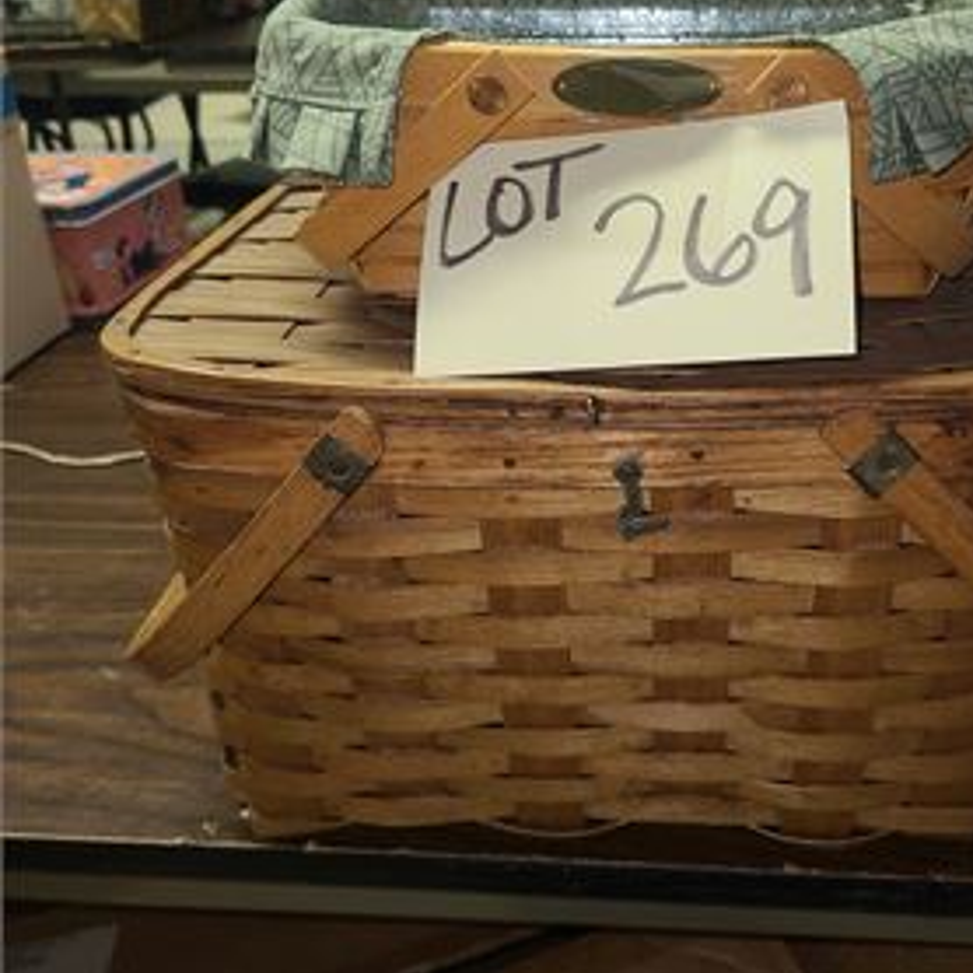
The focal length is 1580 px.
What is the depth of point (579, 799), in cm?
75.1
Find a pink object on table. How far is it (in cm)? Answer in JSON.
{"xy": [110, 222], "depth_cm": 134.4}
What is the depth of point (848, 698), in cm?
70.3
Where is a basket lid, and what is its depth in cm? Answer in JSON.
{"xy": [365, 341], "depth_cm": 70.2}
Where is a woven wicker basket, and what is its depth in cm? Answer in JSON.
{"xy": [617, 554], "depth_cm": 67.6}
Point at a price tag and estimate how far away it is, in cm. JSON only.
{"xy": [642, 250], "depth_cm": 67.1}
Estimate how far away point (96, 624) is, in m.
0.913
